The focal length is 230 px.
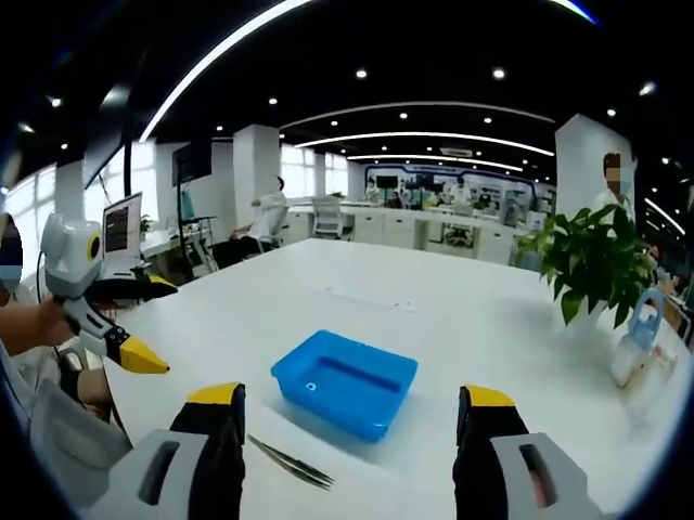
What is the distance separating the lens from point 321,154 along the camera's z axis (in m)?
5.453

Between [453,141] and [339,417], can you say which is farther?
[453,141]

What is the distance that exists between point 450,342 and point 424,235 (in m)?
2.945

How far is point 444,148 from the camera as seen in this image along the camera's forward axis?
14.665 ft

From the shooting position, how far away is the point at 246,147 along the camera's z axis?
3.289 meters

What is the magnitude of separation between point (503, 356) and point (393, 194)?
17.650 ft

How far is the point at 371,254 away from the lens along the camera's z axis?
3.204 feet

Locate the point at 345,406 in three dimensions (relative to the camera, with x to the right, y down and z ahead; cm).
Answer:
(-0.6, 17.8, 27.5)

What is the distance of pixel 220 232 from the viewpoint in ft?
13.253

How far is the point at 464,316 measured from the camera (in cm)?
49.1

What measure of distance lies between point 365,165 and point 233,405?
6.267 metres

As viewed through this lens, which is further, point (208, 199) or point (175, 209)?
point (208, 199)

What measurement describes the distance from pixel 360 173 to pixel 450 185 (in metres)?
2.344

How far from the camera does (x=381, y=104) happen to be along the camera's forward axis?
293.9cm

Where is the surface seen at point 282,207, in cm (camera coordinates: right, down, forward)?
(-67.8, -68.9, 215.5)

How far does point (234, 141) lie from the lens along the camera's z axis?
3.384 meters

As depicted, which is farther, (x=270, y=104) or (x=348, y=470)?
(x=270, y=104)
